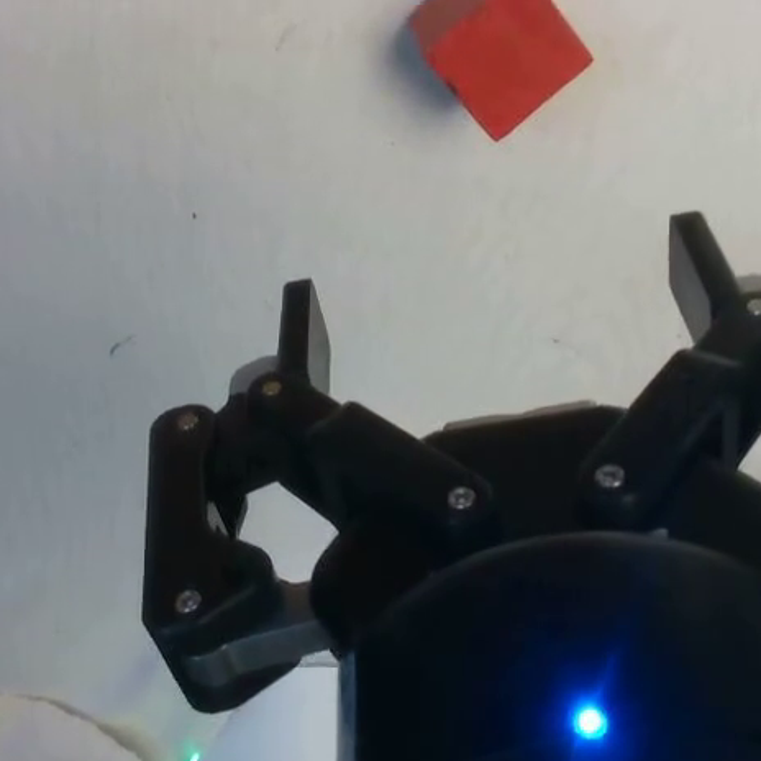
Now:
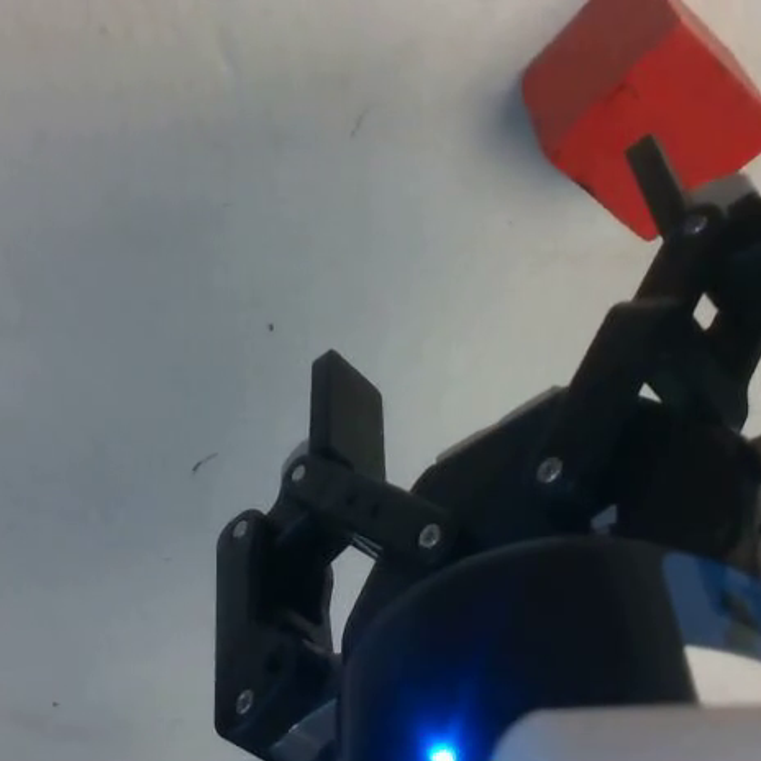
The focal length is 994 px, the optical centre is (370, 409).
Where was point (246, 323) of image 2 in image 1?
[174, 211]
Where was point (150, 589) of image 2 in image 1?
[54, 475]
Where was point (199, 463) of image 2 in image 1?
[116, 345]
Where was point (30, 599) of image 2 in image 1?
out of view
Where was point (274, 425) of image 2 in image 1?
[187, 313]
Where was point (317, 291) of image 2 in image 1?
[236, 186]
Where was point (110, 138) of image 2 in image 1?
[83, 28]
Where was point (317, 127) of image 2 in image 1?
[250, 40]
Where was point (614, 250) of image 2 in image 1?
[472, 176]
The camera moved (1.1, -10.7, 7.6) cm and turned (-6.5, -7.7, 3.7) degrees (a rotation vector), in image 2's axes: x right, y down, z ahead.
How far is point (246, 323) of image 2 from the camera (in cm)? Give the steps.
Same point in image 1: (174, 211)
Lens distortion: small
With the camera's turn undone = (174, 211) rotated by (6.5, 7.7, -3.7) degrees = (290, 104)
Shift in y = 104 - 323 = -219 px
Pixels from centre = 104 - 409 = -305 px
Depth = (focal length × move down - pixels from centre × move ahead) / shift = (994 × (-10.7) - (-305) × 7.6) / (-219) = (-10635.8 - (-2318)) / (-219) = -8317.8 / (-219) = 38.0 cm
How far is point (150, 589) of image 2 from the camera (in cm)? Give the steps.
Same point in image 1: (54, 475)
Lens distortion: small
With the camera's turn undone = (54, 475) rotated by (6.5, 7.7, -3.7) degrees = (198, 377)
Shift in y = 377 - 589 = -212 px
Pixels from centre = 377 - 409 = -32 px
Depth = (focal length × move down - pixels from centre × move ahead) / shift = (994 × (-10.7) - (-32) × 7.6) / (-212) = (-10635.8 - (-243.2)) / (-212) = -10392.6 / (-212) = 49.0 cm
